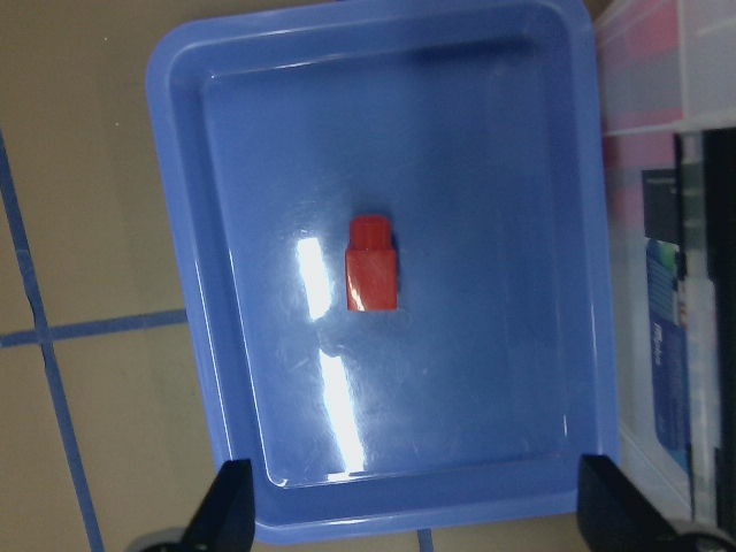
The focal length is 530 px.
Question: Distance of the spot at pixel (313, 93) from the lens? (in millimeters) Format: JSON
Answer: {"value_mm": 326}

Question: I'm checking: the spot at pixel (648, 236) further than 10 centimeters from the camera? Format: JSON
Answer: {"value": true}

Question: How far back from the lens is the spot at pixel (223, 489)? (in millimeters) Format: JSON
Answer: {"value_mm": 128}

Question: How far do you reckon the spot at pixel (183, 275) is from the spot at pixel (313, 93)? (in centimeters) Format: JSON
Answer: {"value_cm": 13.4}

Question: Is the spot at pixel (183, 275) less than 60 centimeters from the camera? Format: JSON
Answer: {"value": true}

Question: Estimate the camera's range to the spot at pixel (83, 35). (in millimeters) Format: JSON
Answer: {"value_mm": 316}

